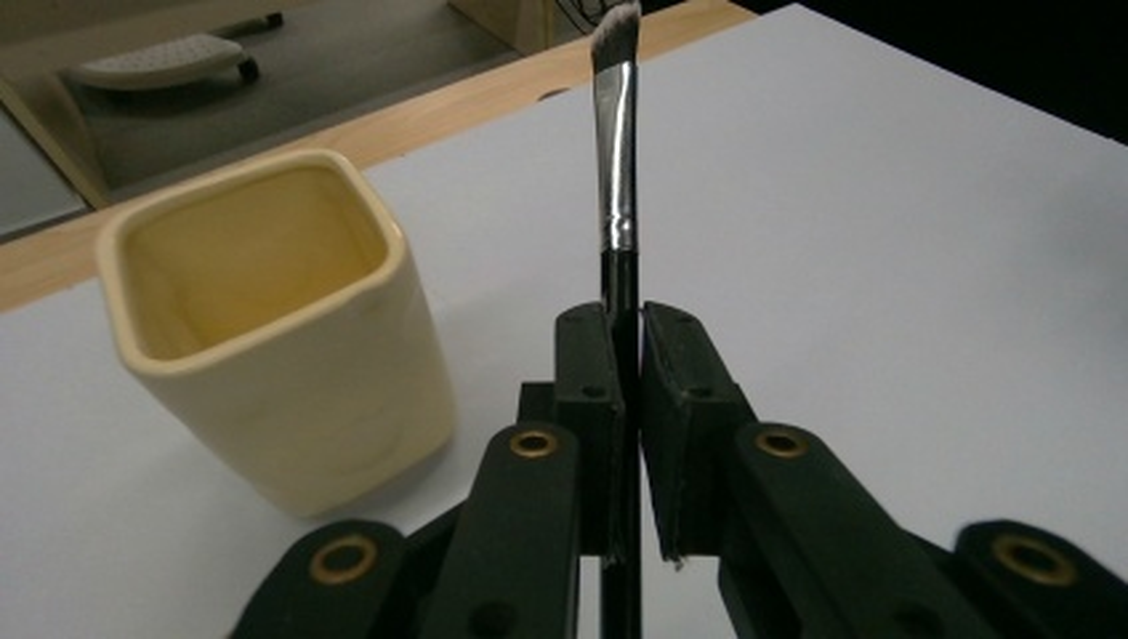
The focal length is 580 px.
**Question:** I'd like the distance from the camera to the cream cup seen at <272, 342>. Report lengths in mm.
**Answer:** 155 mm.

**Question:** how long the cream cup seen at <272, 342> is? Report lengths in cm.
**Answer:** 13.0 cm.

